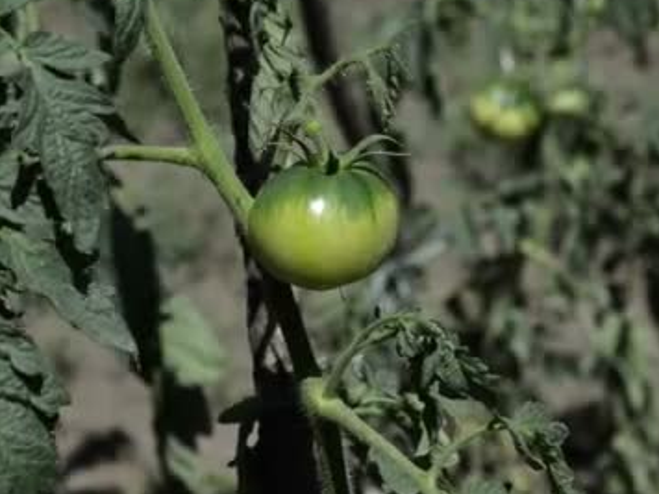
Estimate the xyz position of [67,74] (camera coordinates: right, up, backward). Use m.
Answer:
(-0.21, 0.14, -1.35)

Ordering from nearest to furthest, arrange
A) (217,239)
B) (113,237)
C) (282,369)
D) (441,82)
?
(282,369) → (113,237) → (441,82) → (217,239)

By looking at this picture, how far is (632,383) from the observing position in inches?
127

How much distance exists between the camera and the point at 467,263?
3364 millimetres

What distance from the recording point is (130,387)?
4145mm

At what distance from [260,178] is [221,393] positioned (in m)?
2.58

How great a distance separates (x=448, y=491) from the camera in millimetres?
1479

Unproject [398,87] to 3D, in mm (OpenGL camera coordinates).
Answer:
(58, 132, -1401)

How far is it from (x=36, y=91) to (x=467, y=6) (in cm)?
193

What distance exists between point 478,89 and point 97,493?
1229 millimetres

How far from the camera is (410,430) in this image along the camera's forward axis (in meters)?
1.61

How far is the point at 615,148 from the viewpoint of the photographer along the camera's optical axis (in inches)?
126

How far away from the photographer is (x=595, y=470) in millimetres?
3632

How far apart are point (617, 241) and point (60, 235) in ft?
7.05

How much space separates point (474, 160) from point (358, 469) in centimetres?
262

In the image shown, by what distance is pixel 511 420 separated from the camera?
1367mm

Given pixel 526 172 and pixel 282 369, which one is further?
pixel 526 172

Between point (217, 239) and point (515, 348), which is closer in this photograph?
point (515, 348)

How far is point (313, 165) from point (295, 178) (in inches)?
1.8

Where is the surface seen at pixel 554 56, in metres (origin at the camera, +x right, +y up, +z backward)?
(0.43, 0.36, -3.22)

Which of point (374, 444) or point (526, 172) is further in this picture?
point (526, 172)

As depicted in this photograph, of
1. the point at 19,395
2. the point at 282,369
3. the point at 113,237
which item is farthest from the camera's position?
the point at 113,237

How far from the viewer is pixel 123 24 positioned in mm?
1236
